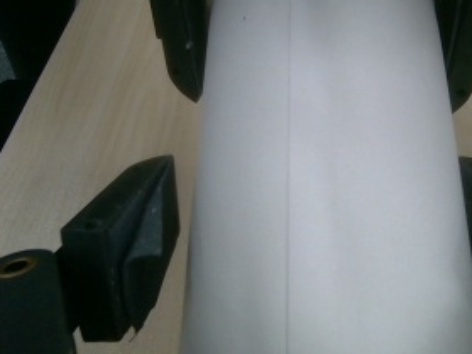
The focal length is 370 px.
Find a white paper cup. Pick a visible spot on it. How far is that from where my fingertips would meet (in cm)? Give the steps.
Where the fingertips would meet: pixel (307, 172), depth: about 11.2 cm
White paper cup: pixel (327, 158), depth: about 6.1 cm
Ahead = object depth - fingertip depth = 6.1 - 11.2 = -5.1 cm
Right of the fingertips: about -0.1 cm
Down from the fingertips: about -0.5 cm
Total distance = sqrt(ahead^2 + right^2 + down^2) = sqrt((-5.1)^2 + (-0.1)^2 + (-0.5)^2) = 5.1 cm
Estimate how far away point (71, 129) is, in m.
0.188
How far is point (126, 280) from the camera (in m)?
0.062
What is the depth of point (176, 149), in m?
0.187
